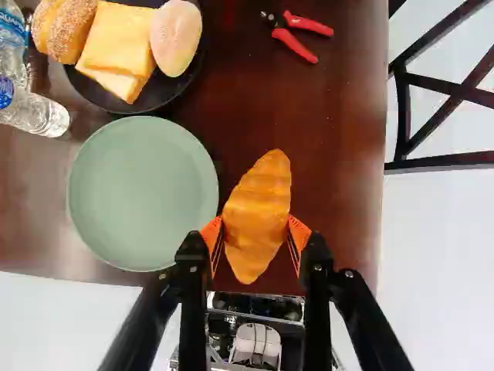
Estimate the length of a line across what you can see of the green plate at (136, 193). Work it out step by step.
Physical span ≈ 25.4 cm
Opposite edges: (89, 247), (190, 133)
Span in the image = √((190 - 89)² + (247 - 133)²) = 152 px
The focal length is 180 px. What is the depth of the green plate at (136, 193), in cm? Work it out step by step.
Distance from the camera = focal length · physical span / span in the image = 180 · 25.4 / 152 = 30.1 cm
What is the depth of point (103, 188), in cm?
30.6
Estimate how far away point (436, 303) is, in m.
1.031
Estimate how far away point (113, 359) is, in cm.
7.7
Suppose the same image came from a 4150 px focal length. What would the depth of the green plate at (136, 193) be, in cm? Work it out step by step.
Distance from the camera = focal length · physical span / span in the image = 4150 · 25.4 / 152 = 693.5 cm
